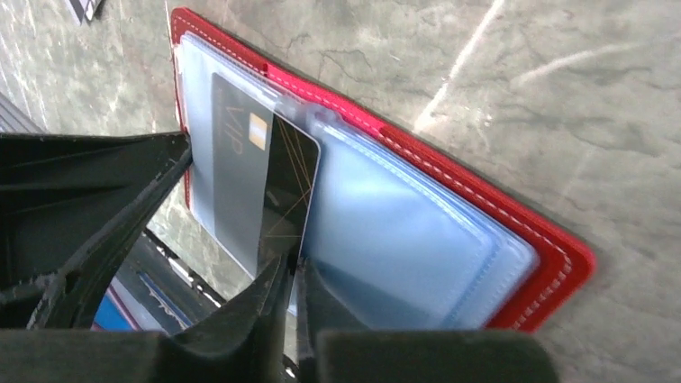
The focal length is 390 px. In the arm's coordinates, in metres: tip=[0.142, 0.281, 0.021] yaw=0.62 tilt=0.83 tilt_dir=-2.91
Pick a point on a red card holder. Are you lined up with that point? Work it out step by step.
Red card holder: pixel (565, 269)
Spot straight below the gripper: (312, 250)
Offset right in the image ≈ 0.079 m
Offset up in the image ≈ 0.040 m (measured in the arm's xy plane; from this camera angle, the point appears below the landing spot)
Image right, in the arm's axes = (cos(yaw), sin(yaw)) = (cos(0.62), sin(0.62)) = (0.814, 0.581)
Image up, in the arm's axes = (-sin(yaw), cos(yaw)) = (-0.581, 0.814)
Move = offset right × image right + offset up × image up = 0.079 × (0.814, 0.581) + 0.040 × (-0.581, 0.814) = (0.041, 0.078) m
New position = tip + move = (0.142, 0.281) + (0.041, 0.078) = (0.183, 0.359) m
Length of the move = √(0.041² + 0.078²) = 0.088 m
Lined up (within 0.02 m)? 0.088 ≥ 0.02, so no
